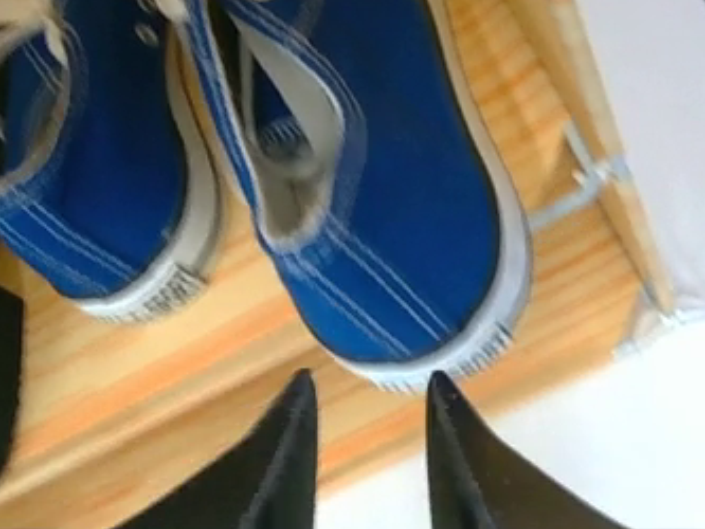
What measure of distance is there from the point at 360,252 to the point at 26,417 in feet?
0.559

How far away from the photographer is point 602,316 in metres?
0.358

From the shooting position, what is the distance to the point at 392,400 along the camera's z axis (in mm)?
385

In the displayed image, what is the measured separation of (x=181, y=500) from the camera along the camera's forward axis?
0.091m

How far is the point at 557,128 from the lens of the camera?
24.5 cm

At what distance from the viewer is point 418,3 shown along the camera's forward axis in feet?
0.805

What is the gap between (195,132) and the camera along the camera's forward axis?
0.291 m

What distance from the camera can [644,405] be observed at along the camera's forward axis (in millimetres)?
352

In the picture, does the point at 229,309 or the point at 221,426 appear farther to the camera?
the point at 221,426

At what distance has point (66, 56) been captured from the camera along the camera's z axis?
264 mm

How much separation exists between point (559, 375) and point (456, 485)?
0.281 meters

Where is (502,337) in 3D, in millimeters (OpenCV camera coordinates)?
(39, 19, 215)

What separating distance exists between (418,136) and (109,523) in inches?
12.21

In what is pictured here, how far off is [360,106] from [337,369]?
21.0cm

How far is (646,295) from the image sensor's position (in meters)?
0.352

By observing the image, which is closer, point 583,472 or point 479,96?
point 479,96

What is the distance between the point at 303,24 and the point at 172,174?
0.236ft

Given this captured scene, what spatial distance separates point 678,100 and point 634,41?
44 millimetres

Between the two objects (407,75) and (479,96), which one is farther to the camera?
(479,96)

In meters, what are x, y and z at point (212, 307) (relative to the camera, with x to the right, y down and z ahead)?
(-0.046, 0.014, 0.276)

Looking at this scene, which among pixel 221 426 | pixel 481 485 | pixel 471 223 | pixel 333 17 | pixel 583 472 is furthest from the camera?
pixel 221 426

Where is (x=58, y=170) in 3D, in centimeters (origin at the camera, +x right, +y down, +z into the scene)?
(-8.5, -2.7, 24.3)

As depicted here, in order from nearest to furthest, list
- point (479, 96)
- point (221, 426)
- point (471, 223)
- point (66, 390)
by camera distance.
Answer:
point (471, 223) → point (479, 96) → point (66, 390) → point (221, 426)
